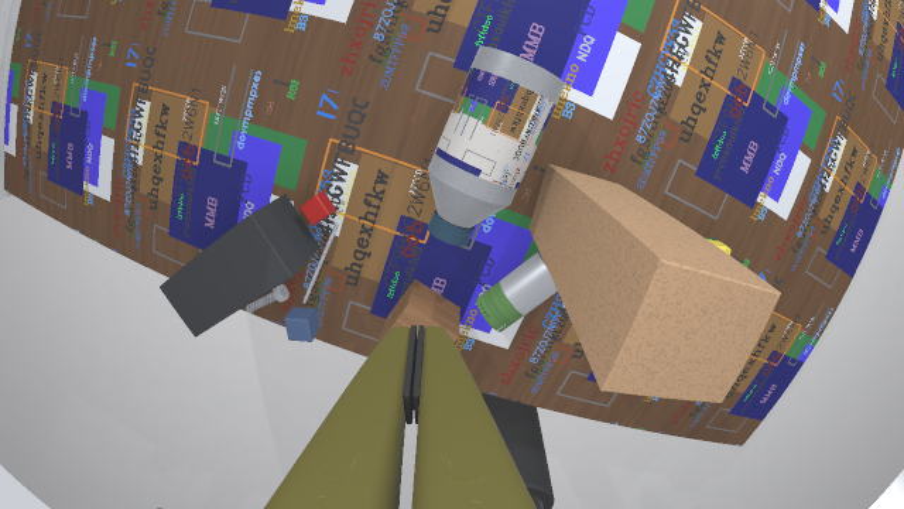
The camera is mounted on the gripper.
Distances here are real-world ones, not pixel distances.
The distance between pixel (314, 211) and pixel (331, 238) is 3.1 centimetres.
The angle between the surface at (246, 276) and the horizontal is 0 degrees.
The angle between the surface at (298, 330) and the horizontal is 0 degrees.
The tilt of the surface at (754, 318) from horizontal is 0 degrees.
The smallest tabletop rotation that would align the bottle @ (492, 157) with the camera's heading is 18 degrees.
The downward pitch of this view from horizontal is 69 degrees.
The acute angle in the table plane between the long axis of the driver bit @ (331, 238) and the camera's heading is 24 degrees.
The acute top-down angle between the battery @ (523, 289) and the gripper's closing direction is 40 degrees.
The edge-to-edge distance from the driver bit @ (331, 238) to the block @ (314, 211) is 0.9 centimetres.
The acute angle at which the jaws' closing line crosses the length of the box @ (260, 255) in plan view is 29 degrees.
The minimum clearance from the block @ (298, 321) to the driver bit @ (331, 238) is 0.5 centimetres.
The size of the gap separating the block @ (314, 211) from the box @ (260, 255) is 1.2 centimetres.
